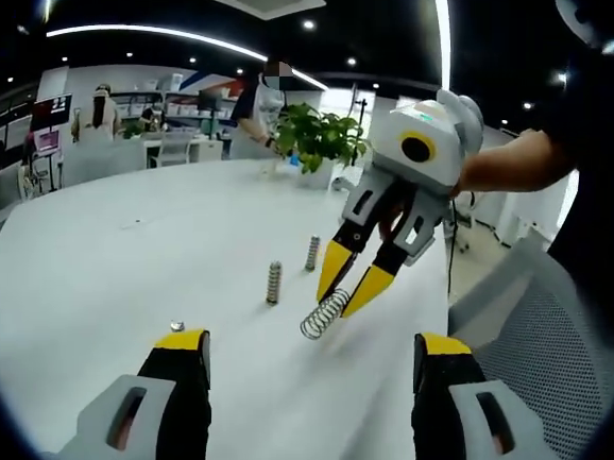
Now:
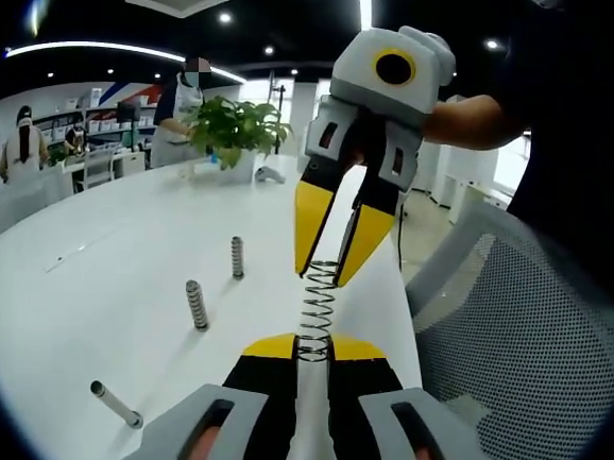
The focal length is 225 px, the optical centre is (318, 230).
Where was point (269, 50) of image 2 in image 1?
[352, 61]
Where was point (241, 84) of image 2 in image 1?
[323, 91]
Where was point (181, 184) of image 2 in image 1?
[261, 179]
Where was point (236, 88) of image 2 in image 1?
[317, 94]
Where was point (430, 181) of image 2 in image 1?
[496, 217]
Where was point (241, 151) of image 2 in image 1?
[323, 159]
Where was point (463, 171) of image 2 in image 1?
[528, 211]
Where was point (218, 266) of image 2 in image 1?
[293, 256]
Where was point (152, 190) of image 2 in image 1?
[231, 179]
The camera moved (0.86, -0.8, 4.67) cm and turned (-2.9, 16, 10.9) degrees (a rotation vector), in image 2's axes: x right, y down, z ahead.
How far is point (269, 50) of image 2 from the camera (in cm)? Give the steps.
Match in image 1: (352, 61)
Lens distortion: too large to triangulate
Depth by eye ~ 332.0 cm
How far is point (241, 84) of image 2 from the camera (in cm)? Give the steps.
Match in image 1: (323, 91)
Lens distortion: too large to triangulate
Depth by eye ~ 443.5 cm
